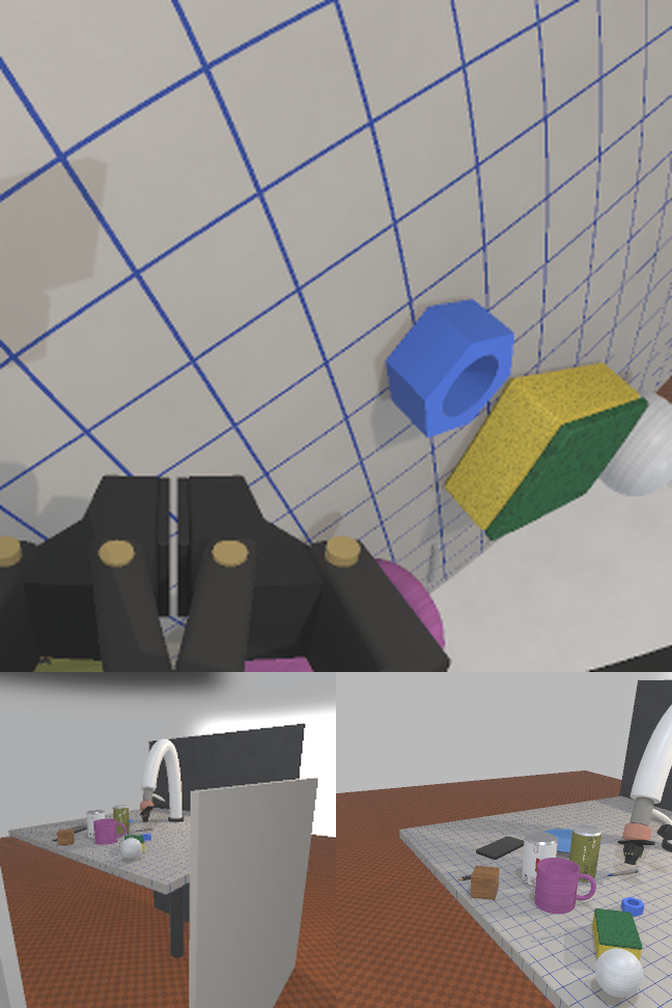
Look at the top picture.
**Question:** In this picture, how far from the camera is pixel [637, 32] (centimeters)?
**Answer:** Estimated at 18.7 centimeters.

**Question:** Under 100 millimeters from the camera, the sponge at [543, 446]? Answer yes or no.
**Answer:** No.

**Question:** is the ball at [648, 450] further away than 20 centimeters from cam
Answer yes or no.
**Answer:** Yes.

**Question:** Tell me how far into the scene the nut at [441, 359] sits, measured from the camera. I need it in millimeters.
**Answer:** Somewhere near 189 millimeters.

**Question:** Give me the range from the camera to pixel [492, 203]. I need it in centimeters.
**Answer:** It's about 18.7 centimeters away.

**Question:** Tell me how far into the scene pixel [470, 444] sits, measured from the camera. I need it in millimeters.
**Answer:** Looks like 284 millimeters.

